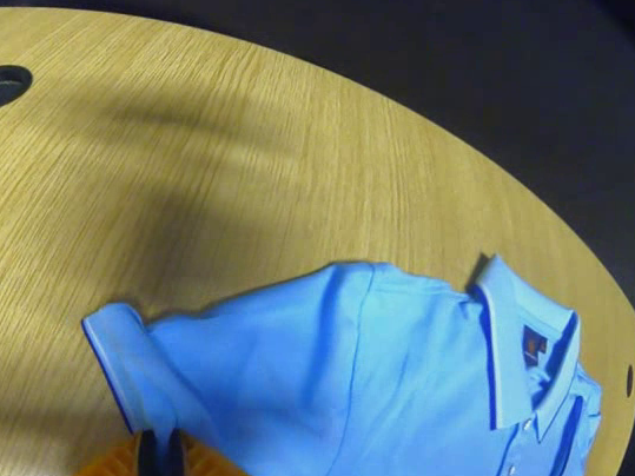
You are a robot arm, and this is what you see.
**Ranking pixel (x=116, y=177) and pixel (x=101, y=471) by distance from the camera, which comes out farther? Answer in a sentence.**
Pixel (x=116, y=177) lies farther out.

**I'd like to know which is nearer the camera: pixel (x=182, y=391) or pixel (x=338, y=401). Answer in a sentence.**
Pixel (x=182, y=391) is nearer.

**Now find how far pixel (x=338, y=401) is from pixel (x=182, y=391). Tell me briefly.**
3.0 inches

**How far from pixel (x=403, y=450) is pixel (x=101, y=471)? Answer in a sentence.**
It comes to 6.0 inches.

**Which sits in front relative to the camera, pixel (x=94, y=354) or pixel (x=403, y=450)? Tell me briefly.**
Going with pixel (x=94, y=354).

